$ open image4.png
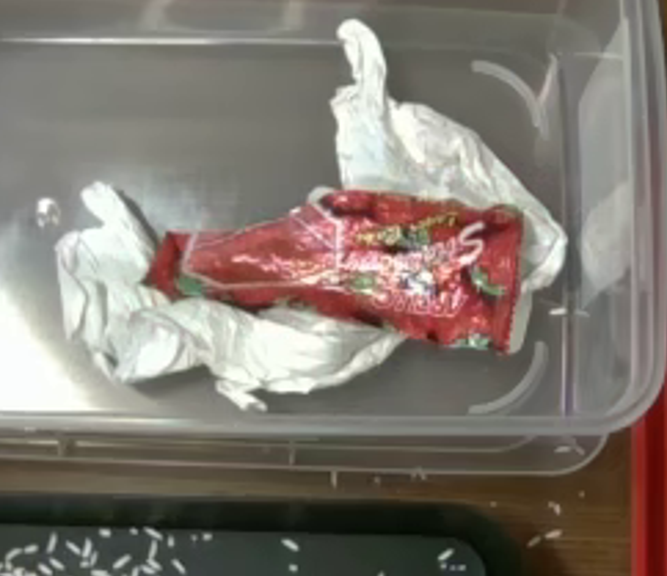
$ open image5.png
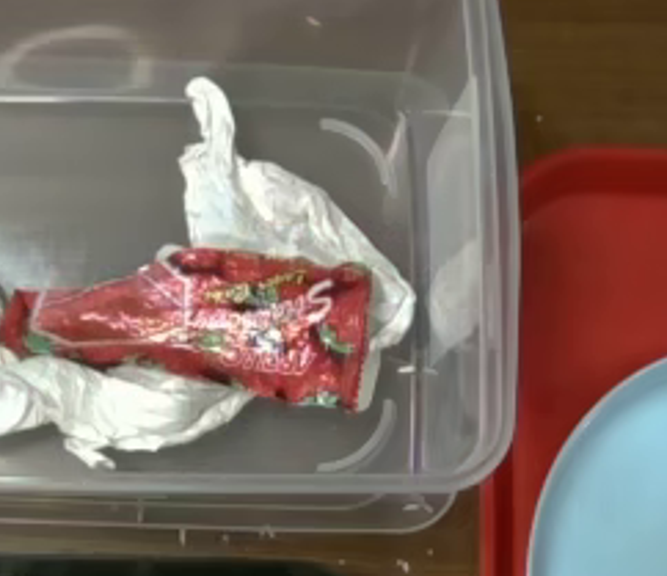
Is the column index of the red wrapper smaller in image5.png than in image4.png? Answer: yes
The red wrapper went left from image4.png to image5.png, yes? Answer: yes
